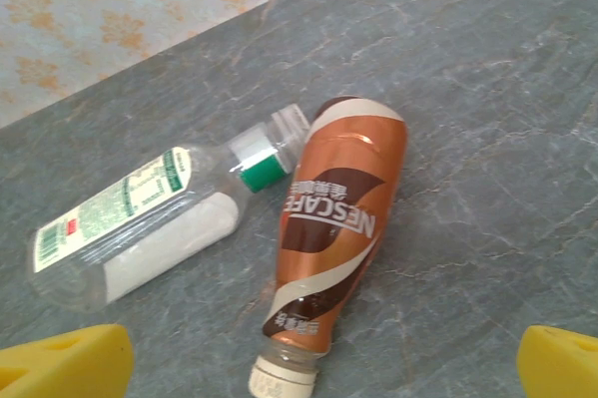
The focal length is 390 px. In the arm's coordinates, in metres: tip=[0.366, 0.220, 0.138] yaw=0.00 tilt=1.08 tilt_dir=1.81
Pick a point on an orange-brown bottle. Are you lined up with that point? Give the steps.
Orange-brown bottle: at (334, 220)
Going straight down, the gripper lands at: (427, 396)
Offset right in the picture ≈ -0.023 m
Offset up in the picture ≈ 0.073 m
Picture right, in the arm's axes = (cos(yaw), sin(yaw)) = (cos(0.00), sin(0.00)) = (1.000, 0.000)
Picture up, in the arm's axes = (-sin(yaw), cos(yaw)) = (0.000, 1.000)
Move = offset right · picture right + offset up · picture up = -0.023 · (1.000, 0.000) + 0.073 · (0.000, 1.000) = (-0.023, 0.073) m
Goal = tip + move = (0.366, 0.220) + (-0.023, 0.073) = (0.343, 0.293) m
Distance to move = √((-0.023)² + 0.073²) = 0.077 m
Lined up (within 0.02 m)? 0.077 ≥ 0.02, so no
